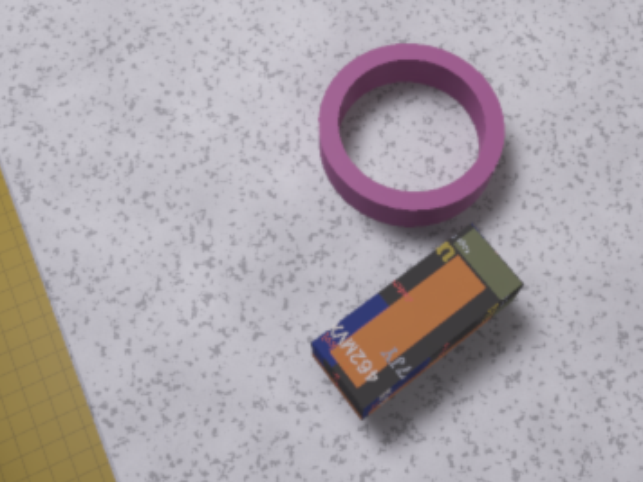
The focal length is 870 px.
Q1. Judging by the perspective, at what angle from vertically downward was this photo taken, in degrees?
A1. about 20°

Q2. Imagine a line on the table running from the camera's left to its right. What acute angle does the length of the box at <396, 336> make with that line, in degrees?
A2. about 37°

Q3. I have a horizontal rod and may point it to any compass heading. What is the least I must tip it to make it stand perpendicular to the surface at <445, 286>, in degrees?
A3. about 90°

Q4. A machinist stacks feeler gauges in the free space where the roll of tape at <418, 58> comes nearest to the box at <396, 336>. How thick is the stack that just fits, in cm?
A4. about 1.5 cm

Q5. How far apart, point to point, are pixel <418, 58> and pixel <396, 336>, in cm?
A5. about 15.2 cm

